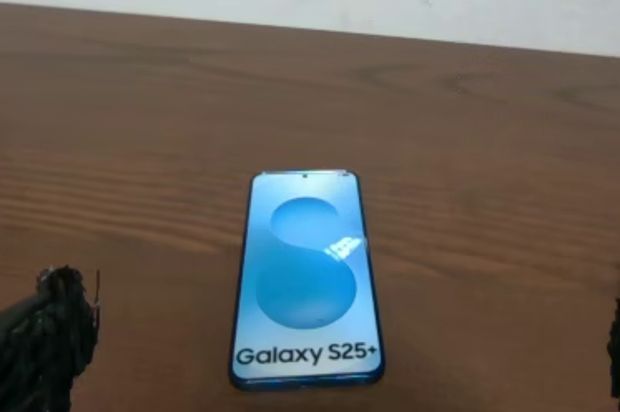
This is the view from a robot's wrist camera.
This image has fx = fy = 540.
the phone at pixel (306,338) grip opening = 7.3 cm.
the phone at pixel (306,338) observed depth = 27.0 cm.
